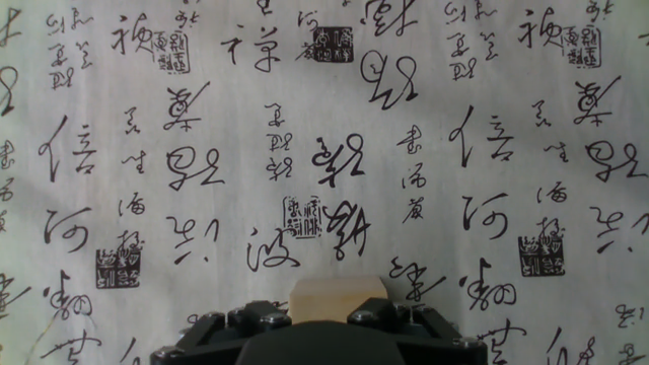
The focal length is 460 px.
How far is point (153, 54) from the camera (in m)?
0.349
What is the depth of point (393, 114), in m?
0.341
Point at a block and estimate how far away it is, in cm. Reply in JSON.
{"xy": [326, 298], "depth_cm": 28.0}
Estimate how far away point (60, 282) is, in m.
0.340
